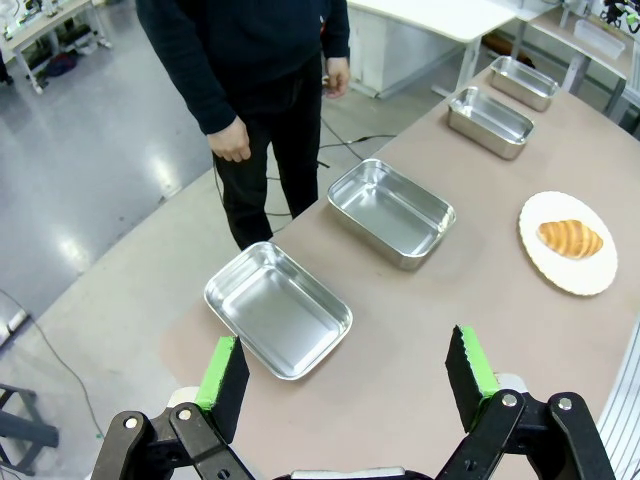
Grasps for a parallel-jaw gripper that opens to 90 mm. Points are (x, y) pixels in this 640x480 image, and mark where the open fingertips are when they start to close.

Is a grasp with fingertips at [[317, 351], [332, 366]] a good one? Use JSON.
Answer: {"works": true}

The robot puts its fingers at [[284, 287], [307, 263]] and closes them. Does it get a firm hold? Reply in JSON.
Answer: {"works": true}

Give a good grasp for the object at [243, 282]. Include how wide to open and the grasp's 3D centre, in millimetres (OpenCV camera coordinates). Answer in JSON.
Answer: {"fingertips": [[240, 351], [255, 337]], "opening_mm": 29, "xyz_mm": [-98, 135, 475]}

